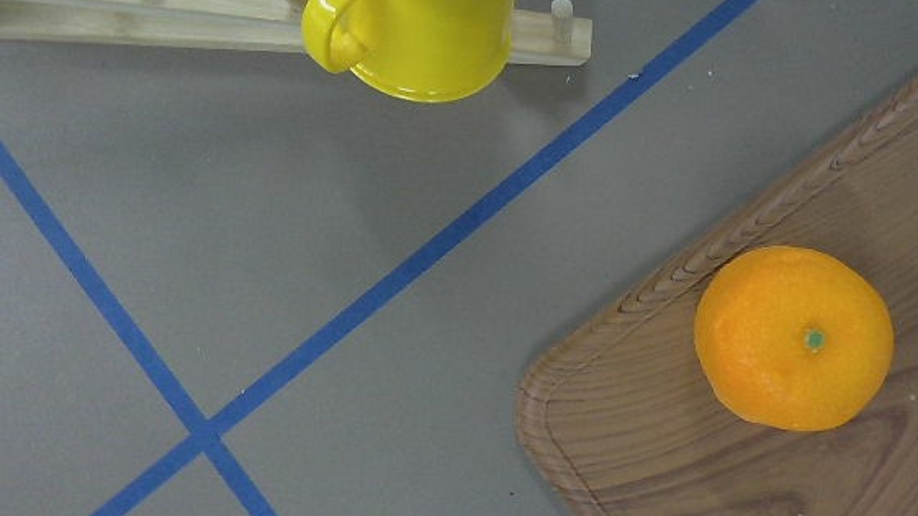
With the gripper opened to 0.1 metres, will the orange at [794, 333] fit between the fingers?
A. No
B. Yes
Answer:
B.
please estimate depth for the orange at [794, 333]
A. 0.283 metres
B. 0.138 metres
Answer:
A.
What distance separates the yellow cup at [413, 17] from the camera?
A. 1.311 metres
B. 0.773 metres
C. 0.456 metres
D. 0.269 metres
Answer:
D.
